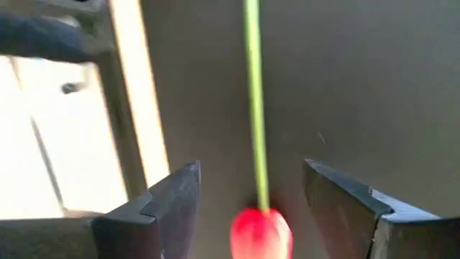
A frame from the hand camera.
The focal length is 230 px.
Query: Please find the distance between the red tulip and the gripper's fingertips. A rough figure will do.
Result: Approximately 49 millimetres.
